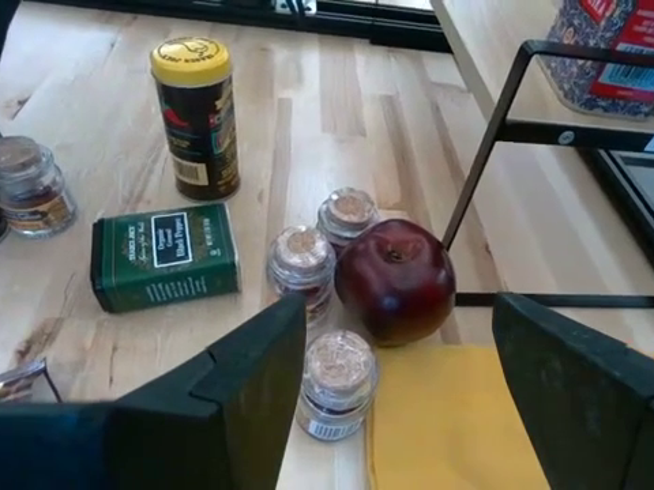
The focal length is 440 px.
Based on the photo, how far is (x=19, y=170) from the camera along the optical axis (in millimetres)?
275

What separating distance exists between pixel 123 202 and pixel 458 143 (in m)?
0.30

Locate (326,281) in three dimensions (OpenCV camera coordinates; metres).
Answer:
(0.000, 0.021, 0.256)

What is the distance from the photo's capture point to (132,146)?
38.3 centimetres

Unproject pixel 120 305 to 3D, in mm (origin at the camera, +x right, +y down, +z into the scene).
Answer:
(-121, 36, 269)

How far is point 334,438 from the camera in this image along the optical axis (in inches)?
9.11

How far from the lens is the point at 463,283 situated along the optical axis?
1.037 ft

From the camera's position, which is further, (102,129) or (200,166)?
(102,129)

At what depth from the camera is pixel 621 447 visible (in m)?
0.06

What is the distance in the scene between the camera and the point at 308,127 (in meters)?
0.43

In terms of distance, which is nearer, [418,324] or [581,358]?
[581,358]

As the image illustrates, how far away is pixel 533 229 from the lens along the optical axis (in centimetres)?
36.1

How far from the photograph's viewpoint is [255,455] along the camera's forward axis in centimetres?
7.4

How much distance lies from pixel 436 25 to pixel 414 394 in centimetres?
50.0

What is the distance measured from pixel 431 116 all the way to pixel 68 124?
0.34 m

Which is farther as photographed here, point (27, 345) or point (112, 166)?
point (112, 166)

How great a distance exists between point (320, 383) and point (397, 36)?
0.49 metres

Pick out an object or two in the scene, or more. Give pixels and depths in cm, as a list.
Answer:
- yellow board (470,422): 24.2 cm
